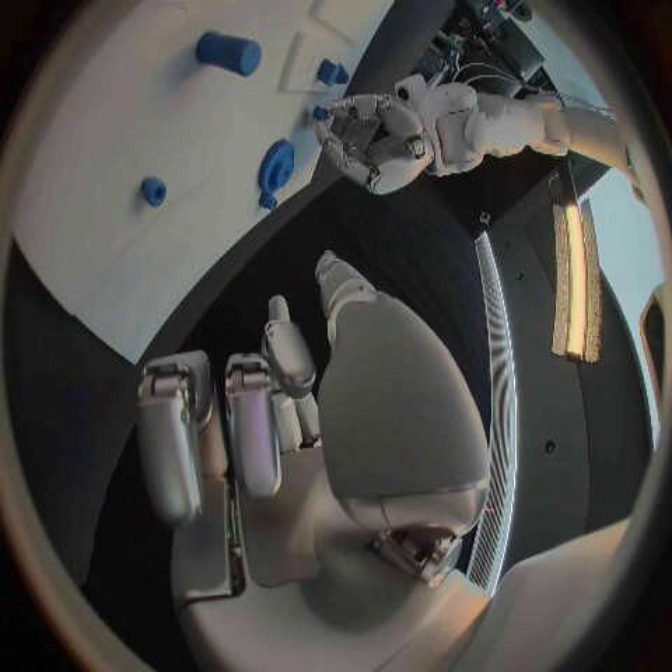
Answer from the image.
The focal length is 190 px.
line length the surface at (x=185, y=234) to the surface at (x=290, y=133):
16.0 cm
the surface at (x=188, y=156) to the surface at (x=188, y=269) straight line:
10.8 cm
farthest of the surface at (x=296, y=126) and the surface at (x=185, y=234):
The surface at (x=296, y=126)
the surface at (x=256, y=178) vs the surface at (x=188, y=156) farther:
The surface at (x=256, y=178)
the surface at (x=193, y=154) or the surface at (x=290, y=133) farther away:
The surface at (x=290, y=133)
the surface at (x=188, y=269) camera distance:
16.7 cm
